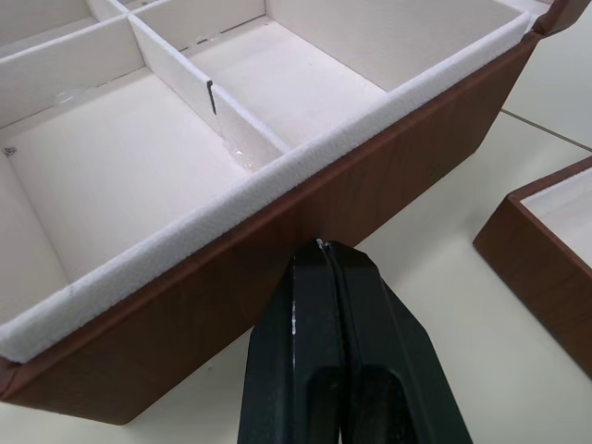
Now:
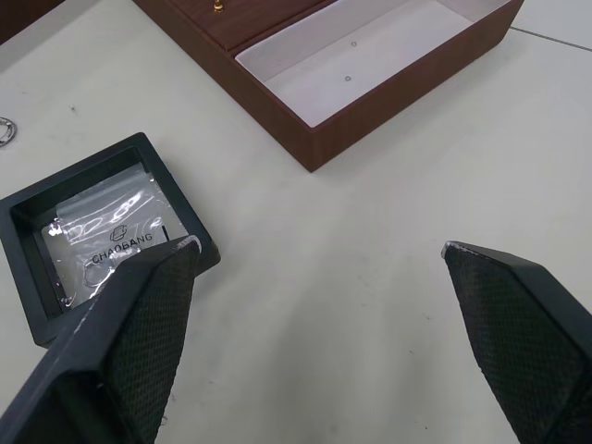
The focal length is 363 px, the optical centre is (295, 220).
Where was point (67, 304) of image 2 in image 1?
out of view
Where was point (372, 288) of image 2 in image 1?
out of view
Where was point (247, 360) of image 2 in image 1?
out of view
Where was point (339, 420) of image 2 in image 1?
out of view
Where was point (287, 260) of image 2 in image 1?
out of view
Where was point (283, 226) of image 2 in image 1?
out of view
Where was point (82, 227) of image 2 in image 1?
out of view
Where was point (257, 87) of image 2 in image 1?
out of view
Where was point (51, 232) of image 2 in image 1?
out of view
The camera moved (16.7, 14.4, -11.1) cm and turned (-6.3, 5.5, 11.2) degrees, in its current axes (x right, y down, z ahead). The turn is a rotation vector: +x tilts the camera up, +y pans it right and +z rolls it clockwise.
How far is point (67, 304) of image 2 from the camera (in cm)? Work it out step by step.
Same point in image 1: out of view, so can't triangulate
Depth ≈ 13.3 cm
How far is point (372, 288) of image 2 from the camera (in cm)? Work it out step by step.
Same point in image 1: out of view, so can't triangulate
Depth ≈ 14.2 cm
